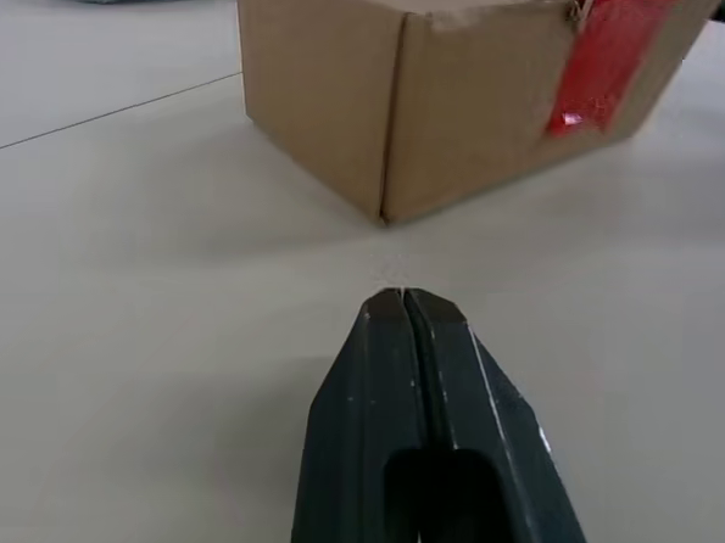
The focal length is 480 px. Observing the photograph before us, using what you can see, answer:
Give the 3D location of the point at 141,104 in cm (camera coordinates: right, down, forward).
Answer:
(-9.9, -7.6, 21.7)

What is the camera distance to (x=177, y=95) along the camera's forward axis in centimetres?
22.4

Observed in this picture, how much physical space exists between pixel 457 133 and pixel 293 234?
0.06 metres

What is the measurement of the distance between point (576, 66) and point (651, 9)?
0.04m

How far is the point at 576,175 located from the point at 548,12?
2.71 inches

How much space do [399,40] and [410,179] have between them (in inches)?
1.55

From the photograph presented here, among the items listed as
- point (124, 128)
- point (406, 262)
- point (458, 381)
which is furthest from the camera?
point (124, 128)

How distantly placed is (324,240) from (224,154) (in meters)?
0.07

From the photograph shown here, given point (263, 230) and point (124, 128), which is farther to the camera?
point (124, 128)

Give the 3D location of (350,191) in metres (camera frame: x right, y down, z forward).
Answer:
(-0.004, -0.026, 0.159)

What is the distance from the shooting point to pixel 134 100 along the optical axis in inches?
8.60

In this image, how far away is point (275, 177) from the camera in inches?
6.81

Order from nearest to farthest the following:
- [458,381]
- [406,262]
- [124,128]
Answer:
1. [458,381]
2. [406,262]
3. [124,128]

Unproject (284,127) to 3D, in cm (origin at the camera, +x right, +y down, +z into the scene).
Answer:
(-2.9, -5.4, 18.0)

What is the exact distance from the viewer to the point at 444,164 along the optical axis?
149 mm

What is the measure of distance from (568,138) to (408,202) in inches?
3.10

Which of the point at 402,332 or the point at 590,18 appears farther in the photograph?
the point at 590,18

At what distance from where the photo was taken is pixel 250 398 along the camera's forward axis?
9.7 centimetres

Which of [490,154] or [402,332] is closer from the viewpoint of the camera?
[402,332]

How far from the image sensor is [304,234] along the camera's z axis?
0.483 ft

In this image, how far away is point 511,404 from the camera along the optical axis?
0.205 feet

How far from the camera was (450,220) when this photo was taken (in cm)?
15.7

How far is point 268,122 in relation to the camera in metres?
0.19
